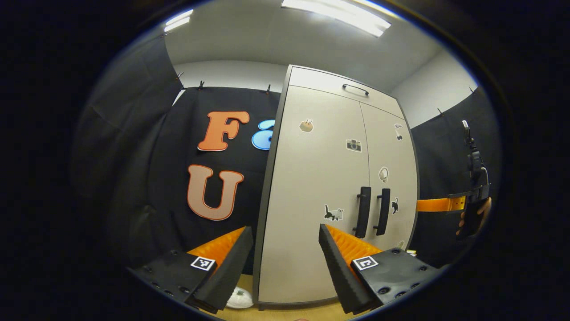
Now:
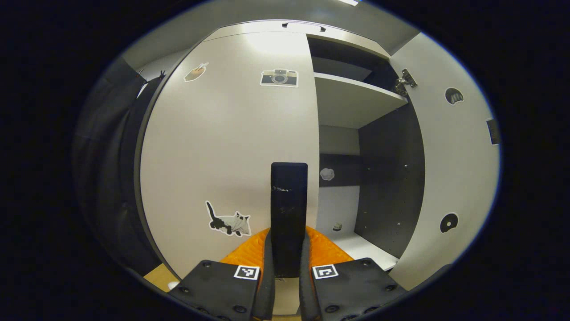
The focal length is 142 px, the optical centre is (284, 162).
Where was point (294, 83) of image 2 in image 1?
[360, 149]
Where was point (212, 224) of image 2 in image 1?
[325, 215]
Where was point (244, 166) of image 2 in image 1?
[344, 187]
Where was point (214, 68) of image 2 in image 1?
[320, 128]
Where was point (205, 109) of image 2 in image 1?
[323, 157]
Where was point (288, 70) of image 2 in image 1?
[357, 141]
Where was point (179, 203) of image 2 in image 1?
[308, 205]
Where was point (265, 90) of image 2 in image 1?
[349, 152]
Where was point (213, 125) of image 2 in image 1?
[330, 167]
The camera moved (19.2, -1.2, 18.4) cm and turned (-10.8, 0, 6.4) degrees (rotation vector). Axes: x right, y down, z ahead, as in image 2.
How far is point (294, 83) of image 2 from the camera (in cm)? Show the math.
In image 1: (360, 149)
Lens distortion: too large to triangulate
Estimated depth: about 16.1 cm
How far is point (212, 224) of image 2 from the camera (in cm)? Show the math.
In image 1: (325, 215)
Lens distortion: too large to triangulate
Estimated depth: about 13.6 cm
